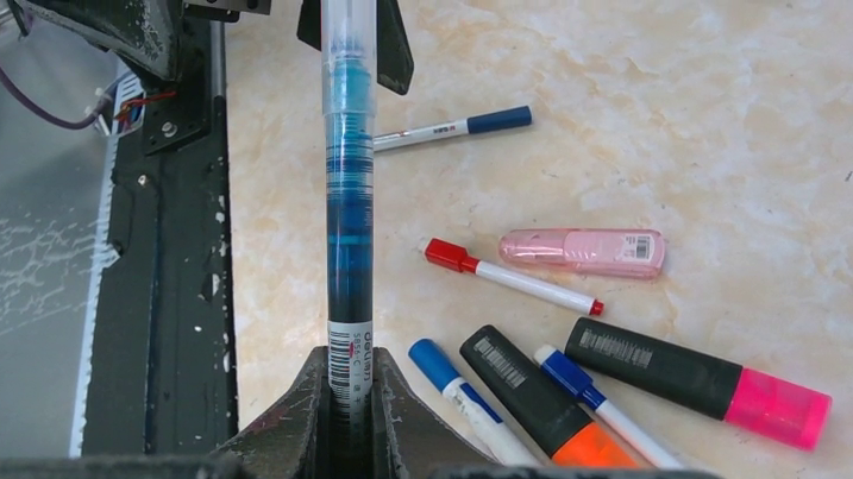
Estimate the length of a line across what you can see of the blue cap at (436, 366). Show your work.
Actual size ≈ 2.9 cm
Edges: (415, 342), (450, 381)
Size in the image = √((450 − 415)² + (381 − 342)²) = 52 px
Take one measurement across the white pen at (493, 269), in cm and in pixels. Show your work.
Actual size ≈ 10.4 cm
Edges: (424, 247), (602, 306)
Size in the image = √((602 − 424)² + (306 − 247)²) = 188 px
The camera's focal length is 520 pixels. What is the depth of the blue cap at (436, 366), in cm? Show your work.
Depth = focal length × actual size / size in the image = 520 × 2.9 / 52 = 29.0 cm
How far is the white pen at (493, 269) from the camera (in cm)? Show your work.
Depth = focal length × actual size / size in the image = 520 × 10.4 / 188 = 28.8 cm
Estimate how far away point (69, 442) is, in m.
0.356
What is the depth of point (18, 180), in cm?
53.4
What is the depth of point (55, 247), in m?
0.458
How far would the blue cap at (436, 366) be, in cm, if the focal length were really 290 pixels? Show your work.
Depth = focal length × actual size / size in the image = 290 × 2.9 / 52 = 16.2 cm
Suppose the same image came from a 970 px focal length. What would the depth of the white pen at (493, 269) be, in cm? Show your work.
Depth = focal length × actual size / size in the image = 970 × 10.4 / 188 = 53.7 cm
